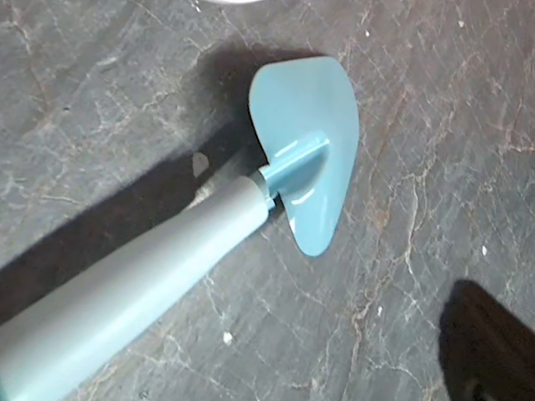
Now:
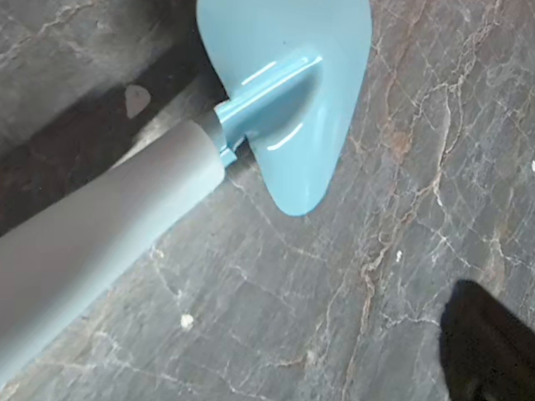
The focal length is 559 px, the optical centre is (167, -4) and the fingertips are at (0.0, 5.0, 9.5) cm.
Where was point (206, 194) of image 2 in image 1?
[247, 235]
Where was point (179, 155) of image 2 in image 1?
[238, 198]
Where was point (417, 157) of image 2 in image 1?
[393, 231]
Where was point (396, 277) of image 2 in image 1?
[378, 328]
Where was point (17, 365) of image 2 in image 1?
[116, 349]
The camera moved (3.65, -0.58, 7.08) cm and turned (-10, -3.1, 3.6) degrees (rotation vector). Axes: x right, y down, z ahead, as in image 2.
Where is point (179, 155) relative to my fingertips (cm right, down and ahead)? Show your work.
Same point in image 1: (238, 198)
Lens distortion: small
With the camera's turn undone = (238, 198) rotated by (10, 3.1, -3.6) degrees = (274, 89)
Shift in x = 274 - 179 = 95 px
Pixels from centre = 274 - 167 = 107 px
Depth = (focal length * move right - pixels from centre * move ahead) / shift = (559 * 3.65 - 107 * 7.08) / 95 = (2040.35 - 757.56) / 95 = 1282.79 / 95 = 13.5 cm
Right of the camera: about 0.3 cm
Down from the camera: about 3.6 cm
Offset = (right, down, depth) - fingertips = (0.3, 3.6, 13.5) - (0.0, 5.0, 9.5) = (0.3, -1.4, 4.0) cm
Between the fingers? no
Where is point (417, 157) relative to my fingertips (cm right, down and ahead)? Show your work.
Same point in image 1: (393, 231)
Lens distortion: small, but non-square pixels can throw off triangulation
Depth by eye: about 22.1 cm
Right of the camera: about 9.9 cm
Down from the camera: about 6.0 cm
Offset = (right, down, depth) - fingertips = (9.9, 6.0, 22.1) - (0.0, 5.0, 9.5) = (9.9, 1.0, 12.6) cm
Between the fingers? no
